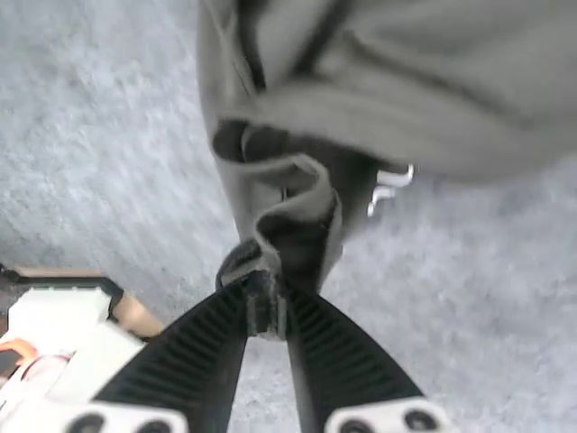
### The olive shirt at x=406, y=81 is less than 70 mm from camera, true? Return a boolean.
False

### Distance from camera to point x=454, y=208 minus distance to point x=390, y=76: what is it (mm)? Roughly is fine. Digits only.
33

### Need depth of point x=487, y=68 from the camera. Give it in mm. Roughly is fine. Digits only.
143

### Which is farther from the spot the photo was taken from, point x=367, y=141 or point x=526, y=382?
point x=526, y=382

### In this image, is point x=489, y=129 over 320 mm away from the camera? Return a boolean.
False

### How far would I have to move to get from the olive shirt at x=406, y=81 to point x=526, y=382 in a straight line (mm)? Roughly is fine. Digits only.
191

